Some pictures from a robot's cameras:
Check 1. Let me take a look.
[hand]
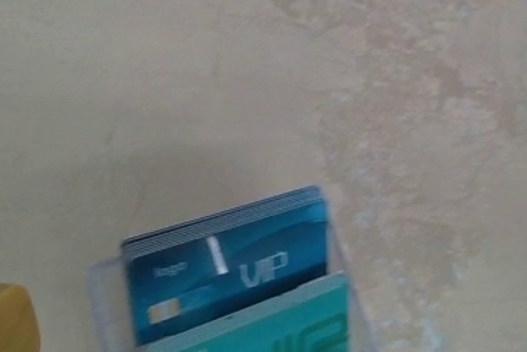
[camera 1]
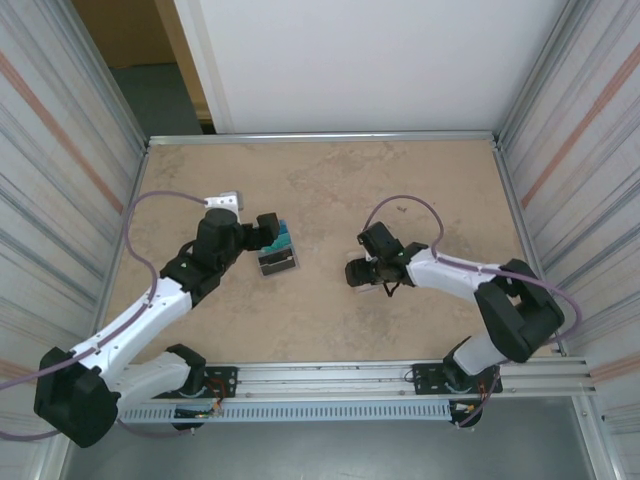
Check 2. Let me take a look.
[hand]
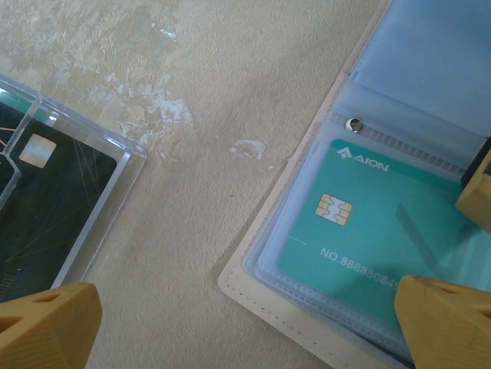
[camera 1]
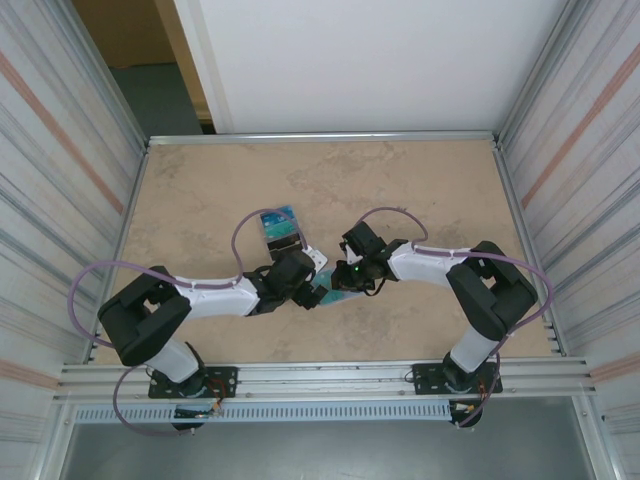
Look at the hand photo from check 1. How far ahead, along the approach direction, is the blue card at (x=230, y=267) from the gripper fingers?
~104 mm
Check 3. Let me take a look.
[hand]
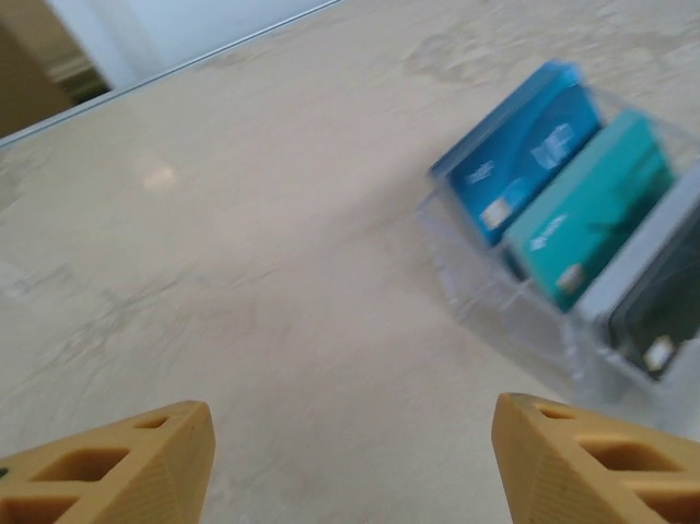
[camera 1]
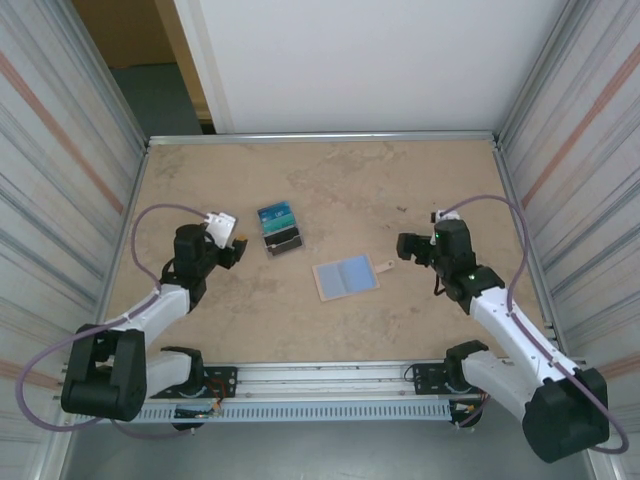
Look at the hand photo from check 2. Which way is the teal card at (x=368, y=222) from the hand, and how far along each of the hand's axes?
Right by 44 mm, up by 13 mm, forward by 20 mm
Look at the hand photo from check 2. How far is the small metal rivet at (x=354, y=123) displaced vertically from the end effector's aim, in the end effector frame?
Up by 41 mm
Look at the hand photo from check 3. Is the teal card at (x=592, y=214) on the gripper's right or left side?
Right
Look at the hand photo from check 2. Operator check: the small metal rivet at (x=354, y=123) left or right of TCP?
Right
